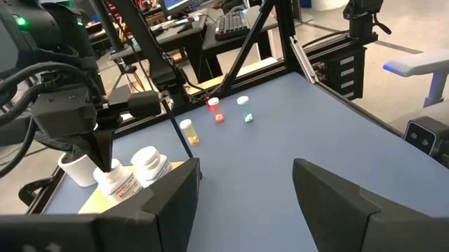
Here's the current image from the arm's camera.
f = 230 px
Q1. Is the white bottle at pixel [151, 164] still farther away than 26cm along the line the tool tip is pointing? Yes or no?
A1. No

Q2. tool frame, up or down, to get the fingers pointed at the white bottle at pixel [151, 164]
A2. Down

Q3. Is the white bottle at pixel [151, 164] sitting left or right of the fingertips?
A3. left

